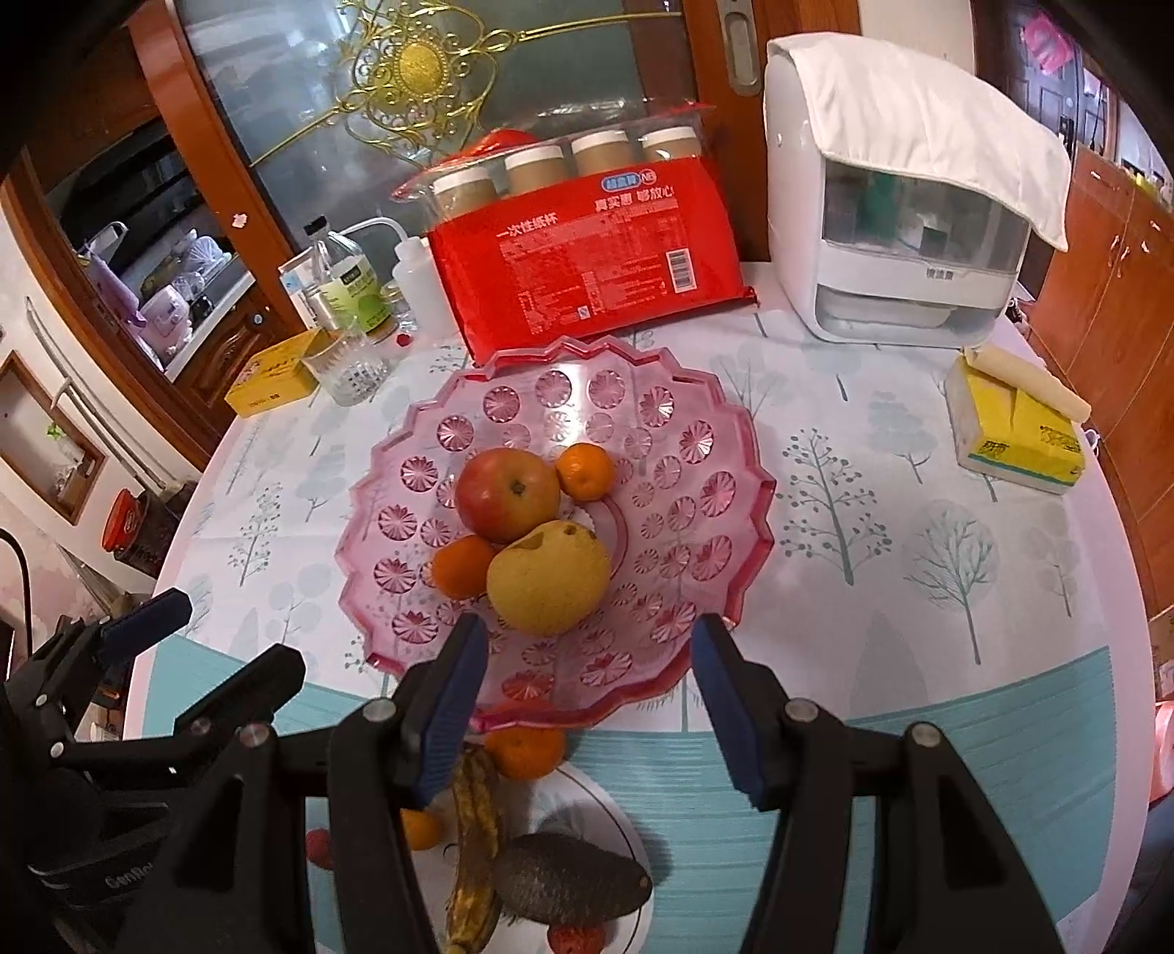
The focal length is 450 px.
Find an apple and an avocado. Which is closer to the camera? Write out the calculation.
Apple: pixel (507, 492), depth ≈ 28.2 cm
Avocado: pixel (548, 875), depth ≈ 16.2 cm
Depths: 16.2 < 28.2
Answer: avocado
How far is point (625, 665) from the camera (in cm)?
21.6
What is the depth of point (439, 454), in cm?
33.2
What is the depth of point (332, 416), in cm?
47.0
